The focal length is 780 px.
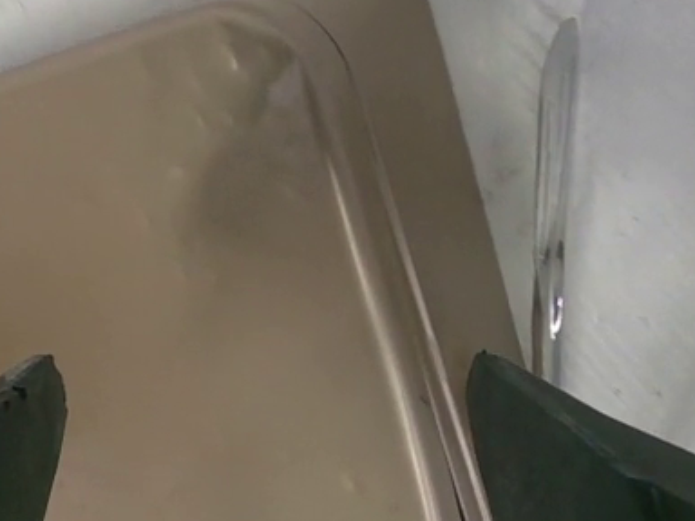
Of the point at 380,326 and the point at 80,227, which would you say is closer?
the point at 380,326

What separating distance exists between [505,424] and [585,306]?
111 millimetres

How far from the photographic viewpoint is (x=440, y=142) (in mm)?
199

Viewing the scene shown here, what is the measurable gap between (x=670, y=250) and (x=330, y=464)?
103mm

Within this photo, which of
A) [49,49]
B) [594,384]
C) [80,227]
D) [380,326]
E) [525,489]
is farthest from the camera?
[49,49]

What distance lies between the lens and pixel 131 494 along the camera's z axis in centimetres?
24.3

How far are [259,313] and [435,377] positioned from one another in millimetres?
43

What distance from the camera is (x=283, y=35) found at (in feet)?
0.504

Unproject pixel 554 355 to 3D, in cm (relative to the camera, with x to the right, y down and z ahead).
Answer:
(6.1, 2.8, 23.9)

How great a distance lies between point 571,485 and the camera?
9.9 cm

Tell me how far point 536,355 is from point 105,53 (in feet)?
0.495

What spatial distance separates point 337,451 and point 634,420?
98 millimetres

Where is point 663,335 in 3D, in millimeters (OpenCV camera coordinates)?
(86, 21, 221)

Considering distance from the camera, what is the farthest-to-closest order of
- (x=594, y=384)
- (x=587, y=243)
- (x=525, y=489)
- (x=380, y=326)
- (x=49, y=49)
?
(x=49, y=49) → (x=594, y=384) → (x=587, y=243) → (x=380, y=326) → (x=525, y=489)

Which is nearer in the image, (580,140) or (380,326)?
(380,326)

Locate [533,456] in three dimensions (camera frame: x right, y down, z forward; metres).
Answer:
(0.026, 0.028, 0.112)

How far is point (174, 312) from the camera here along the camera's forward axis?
0.195 m

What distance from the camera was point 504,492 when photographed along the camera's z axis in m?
0.125

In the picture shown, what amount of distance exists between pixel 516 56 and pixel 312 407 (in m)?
0.101

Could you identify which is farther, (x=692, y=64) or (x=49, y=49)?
(x=49, y=49)

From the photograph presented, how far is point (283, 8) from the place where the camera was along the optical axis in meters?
0.157

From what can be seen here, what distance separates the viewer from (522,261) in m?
0.228

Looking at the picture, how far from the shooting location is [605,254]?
0.710ft
